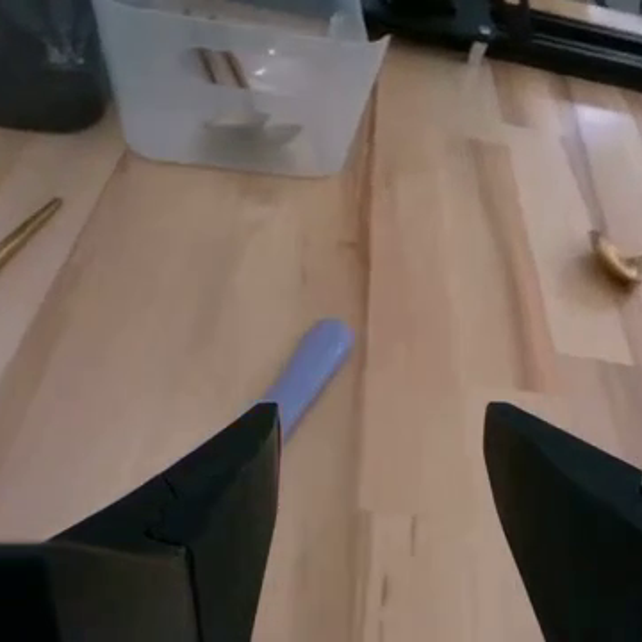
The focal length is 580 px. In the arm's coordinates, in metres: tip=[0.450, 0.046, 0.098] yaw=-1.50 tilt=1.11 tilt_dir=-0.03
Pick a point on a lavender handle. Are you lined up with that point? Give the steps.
Lavender handle: pixel (327, 341)
Where the gripper would land if lowered vertically: (309, 598)
Offset right in the image: about 0.003 m
Offset up in the image: about 0.101 m
Image right, in the arm's axes = (cos(yaw), sin(yaw)) = (cos(-1.50), sin(-1.50)) = (0.071, -0.997)
Image up, in the arm's axes = (-sin(yaw), cos(yaw)) = (0.997, 0.071)
Move = offset right * image right + offset up * image up = 0.003 * (0.071, -0.997) + 0.101 * (0.997, 0.071) = (0.101, 0.004) m
New position = tip + move = (0.450, 0.046) + (0.101, 0.004) = (0.551, 0.050) m
Distance to move = sqrt(0.101^2 + 0.004^2) = 0.101 m
Lined up (within 0.02 m)? 0.101 >= 0.02, so no
